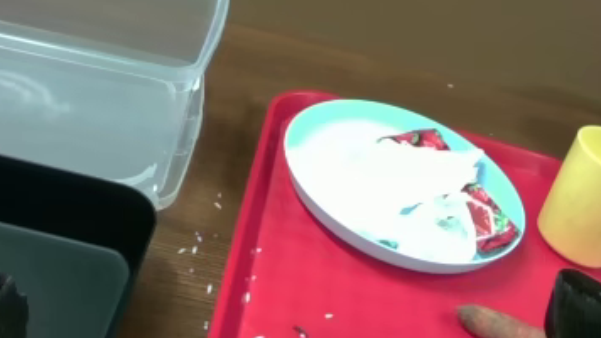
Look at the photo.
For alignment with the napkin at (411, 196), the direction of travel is right.
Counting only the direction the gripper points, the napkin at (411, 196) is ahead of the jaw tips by 25.9 centimetres.
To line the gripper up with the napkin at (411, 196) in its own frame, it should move 9.0 centimetres to the right and 16.4 centimetres down.
